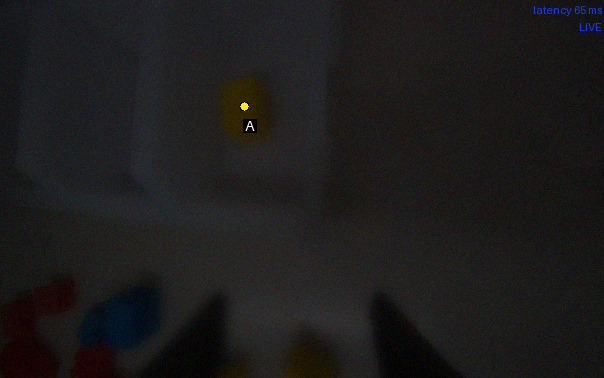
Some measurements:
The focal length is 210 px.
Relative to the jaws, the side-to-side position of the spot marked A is four centimetres left.
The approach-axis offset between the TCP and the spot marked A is twelve centimetres.
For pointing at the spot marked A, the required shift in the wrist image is up.
